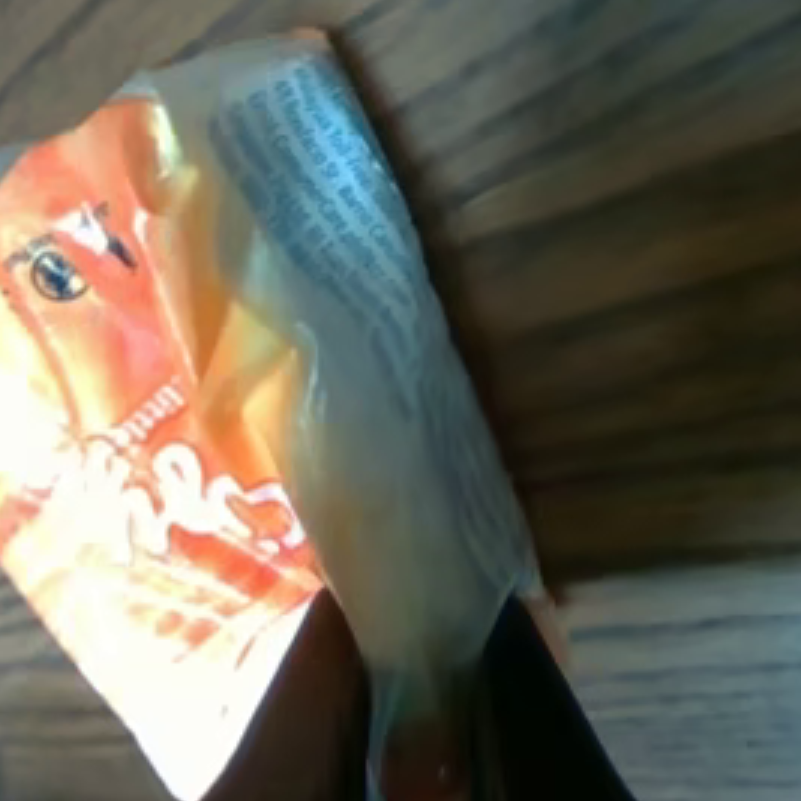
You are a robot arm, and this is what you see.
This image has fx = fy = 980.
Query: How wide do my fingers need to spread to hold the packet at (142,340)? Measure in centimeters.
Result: 5.4
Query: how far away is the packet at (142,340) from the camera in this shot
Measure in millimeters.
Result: 81
